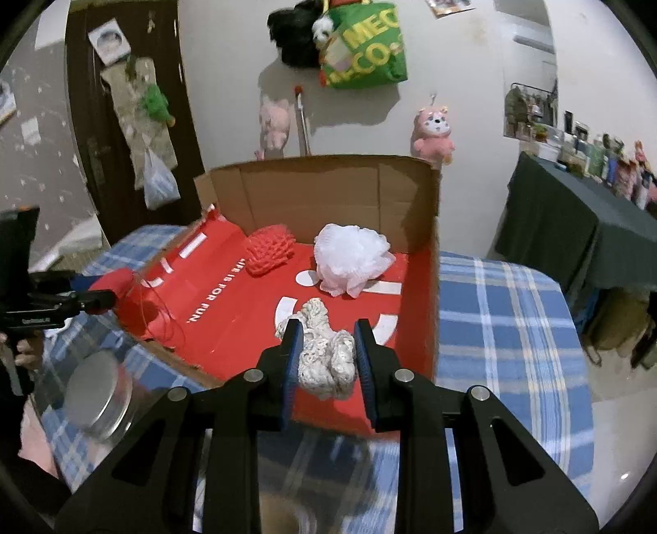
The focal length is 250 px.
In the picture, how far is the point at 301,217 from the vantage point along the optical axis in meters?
0.377

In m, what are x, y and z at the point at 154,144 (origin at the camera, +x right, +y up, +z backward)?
(-0.948, 0.646, -1.052)

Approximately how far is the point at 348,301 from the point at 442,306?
0.364ft

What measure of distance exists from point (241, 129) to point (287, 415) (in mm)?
1521

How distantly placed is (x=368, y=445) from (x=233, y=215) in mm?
394

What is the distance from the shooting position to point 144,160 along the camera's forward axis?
1.011 meters

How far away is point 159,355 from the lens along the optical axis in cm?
20.2

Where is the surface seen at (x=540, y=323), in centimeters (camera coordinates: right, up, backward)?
(25.0, -7.2, -21.1)

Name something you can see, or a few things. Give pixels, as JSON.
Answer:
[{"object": "round metal tin", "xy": [98, 399]}]

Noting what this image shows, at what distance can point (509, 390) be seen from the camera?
16.5cm

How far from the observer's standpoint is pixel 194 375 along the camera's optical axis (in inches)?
7.23

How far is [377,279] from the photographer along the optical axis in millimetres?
316

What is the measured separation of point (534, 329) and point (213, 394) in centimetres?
30.9

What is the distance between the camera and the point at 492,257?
1185 millimetres

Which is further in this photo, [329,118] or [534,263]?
[329,118]

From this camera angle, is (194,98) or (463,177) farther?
(194,98)

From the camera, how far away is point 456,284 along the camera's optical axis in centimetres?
29.2

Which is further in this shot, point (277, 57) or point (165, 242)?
point (277, 57)
